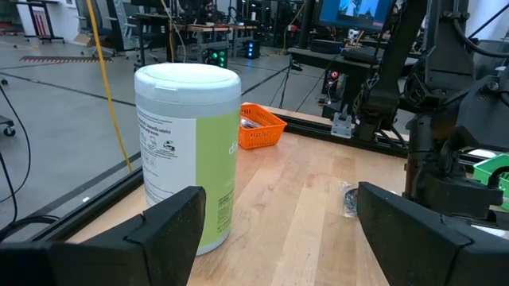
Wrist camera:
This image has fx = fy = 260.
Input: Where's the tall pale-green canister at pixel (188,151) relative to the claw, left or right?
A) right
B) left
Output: B
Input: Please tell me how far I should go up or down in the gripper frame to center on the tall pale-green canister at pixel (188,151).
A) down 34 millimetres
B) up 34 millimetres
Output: A
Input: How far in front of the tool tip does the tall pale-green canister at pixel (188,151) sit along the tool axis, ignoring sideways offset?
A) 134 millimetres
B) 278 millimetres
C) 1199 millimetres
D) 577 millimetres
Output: A
